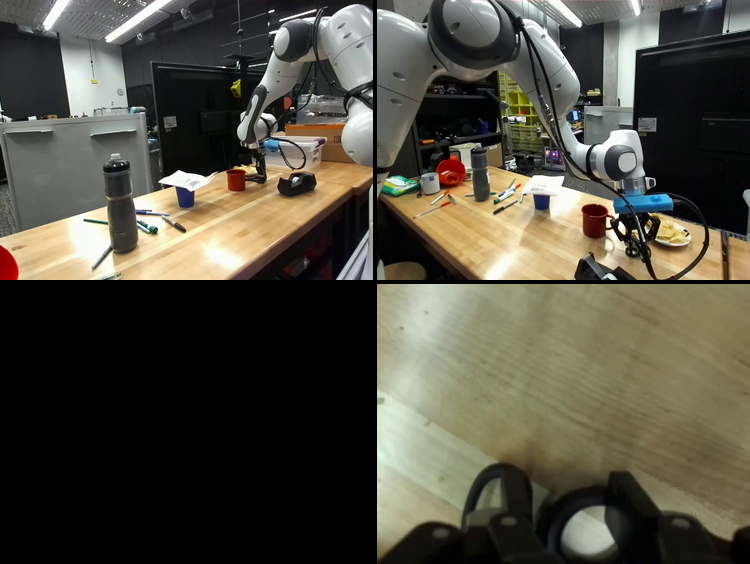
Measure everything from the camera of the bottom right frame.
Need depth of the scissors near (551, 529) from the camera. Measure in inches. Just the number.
7.0
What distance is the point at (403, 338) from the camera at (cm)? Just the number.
17.7
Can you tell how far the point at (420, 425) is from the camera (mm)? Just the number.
182
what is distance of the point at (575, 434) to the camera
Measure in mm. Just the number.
183
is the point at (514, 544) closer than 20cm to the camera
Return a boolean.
True
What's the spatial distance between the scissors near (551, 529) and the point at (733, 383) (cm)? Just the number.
8.8
